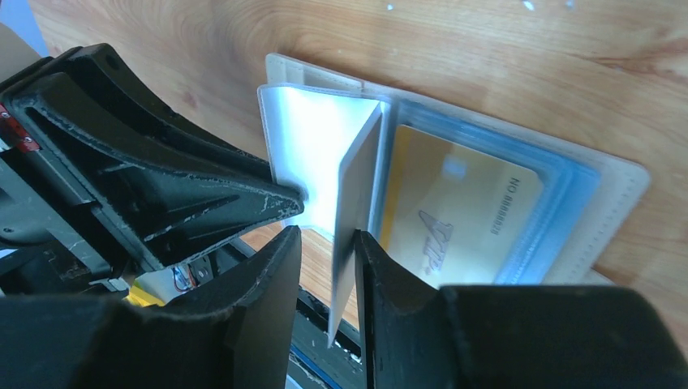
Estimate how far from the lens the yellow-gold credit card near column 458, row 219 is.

About 13.9 cm.

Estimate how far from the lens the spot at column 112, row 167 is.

About 14.6 cm.

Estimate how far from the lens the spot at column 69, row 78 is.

About 13.5 cm.

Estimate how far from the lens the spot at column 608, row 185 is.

About 10.8 cm.

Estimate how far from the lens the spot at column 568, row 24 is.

About 9.8 cm.

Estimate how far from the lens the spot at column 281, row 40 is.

About 17.4 cm.

